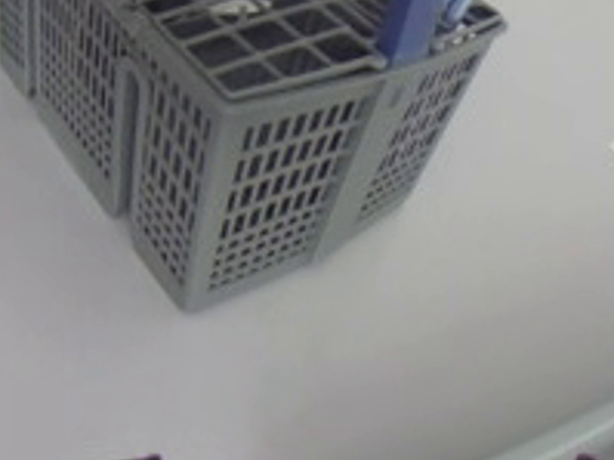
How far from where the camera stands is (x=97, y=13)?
0.260m

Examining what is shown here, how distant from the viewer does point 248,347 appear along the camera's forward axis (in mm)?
294

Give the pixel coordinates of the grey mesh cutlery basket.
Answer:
[226, 47]

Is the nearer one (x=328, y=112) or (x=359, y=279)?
(x=328, y=112)

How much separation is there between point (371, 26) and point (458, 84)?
0.203 ft

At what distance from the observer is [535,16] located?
1.882 ft

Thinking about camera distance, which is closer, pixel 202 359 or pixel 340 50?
pixel 340 50

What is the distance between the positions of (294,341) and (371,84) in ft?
0.394

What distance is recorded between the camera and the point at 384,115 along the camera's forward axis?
259 millimetres

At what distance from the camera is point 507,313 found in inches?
13.38

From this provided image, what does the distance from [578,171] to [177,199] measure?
28.7cm

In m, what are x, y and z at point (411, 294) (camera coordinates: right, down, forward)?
(0.050, 0.031, 0.334)

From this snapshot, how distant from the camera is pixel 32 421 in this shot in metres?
0.250

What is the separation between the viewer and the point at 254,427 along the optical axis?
0.270 metres

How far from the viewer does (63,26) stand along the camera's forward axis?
0.940ft

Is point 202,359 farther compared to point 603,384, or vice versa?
point 603,384

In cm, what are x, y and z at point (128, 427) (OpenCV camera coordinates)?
(-7.0, 7.5, 25.8)

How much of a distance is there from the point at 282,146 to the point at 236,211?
3.1cm
